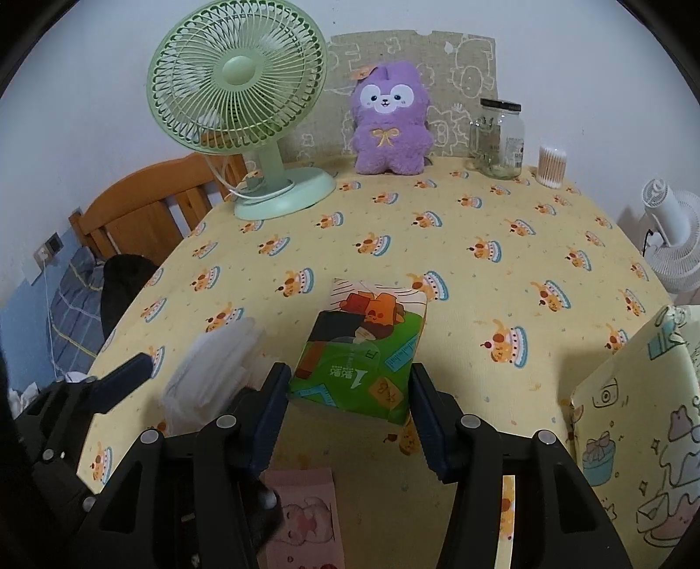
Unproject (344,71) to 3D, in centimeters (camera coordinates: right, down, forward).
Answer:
(-0.7, -43.1, 36.8)

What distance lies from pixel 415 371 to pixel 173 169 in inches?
28.18

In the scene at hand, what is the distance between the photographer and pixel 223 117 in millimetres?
220

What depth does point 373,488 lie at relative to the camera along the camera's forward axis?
117 mm

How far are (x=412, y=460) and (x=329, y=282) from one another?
160 mm

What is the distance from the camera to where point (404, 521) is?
10.2 centimetres

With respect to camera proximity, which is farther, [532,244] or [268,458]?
[532,244]

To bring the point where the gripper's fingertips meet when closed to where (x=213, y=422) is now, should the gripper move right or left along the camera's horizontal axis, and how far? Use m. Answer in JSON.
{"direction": "left", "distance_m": 0.044}

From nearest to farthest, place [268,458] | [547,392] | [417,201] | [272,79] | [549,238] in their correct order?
[268,458] < [547,392] < [272,79] < [549,238] < [417,201]

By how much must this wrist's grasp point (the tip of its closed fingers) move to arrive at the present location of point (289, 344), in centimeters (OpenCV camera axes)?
(-4.4, -0.5, 6.7)

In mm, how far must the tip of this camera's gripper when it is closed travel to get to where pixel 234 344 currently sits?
65

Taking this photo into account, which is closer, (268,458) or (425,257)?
(268,458)

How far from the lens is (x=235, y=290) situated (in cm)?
25.2

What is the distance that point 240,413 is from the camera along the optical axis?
79 millimetres

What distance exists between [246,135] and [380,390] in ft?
0.991

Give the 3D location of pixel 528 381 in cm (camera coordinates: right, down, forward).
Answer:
(11.8, 5.2, 14.2)

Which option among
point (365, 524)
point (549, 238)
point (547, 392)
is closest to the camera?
point (365, 524)

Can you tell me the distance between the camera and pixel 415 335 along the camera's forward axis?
0.382 feet

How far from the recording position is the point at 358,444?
13.7 centimetres

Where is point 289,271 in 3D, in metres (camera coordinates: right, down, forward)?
(-0.057, -0.030, 0.260)

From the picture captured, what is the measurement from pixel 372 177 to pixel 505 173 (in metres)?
0.230

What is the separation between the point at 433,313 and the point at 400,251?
0.083 meters

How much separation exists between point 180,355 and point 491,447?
236 millimetres

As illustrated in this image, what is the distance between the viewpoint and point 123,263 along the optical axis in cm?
54.4

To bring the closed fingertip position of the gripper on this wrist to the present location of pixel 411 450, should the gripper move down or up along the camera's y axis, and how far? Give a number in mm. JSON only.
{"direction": "down", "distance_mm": 45}

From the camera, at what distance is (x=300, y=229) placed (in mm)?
318

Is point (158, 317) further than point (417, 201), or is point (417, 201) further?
point (417, 201)
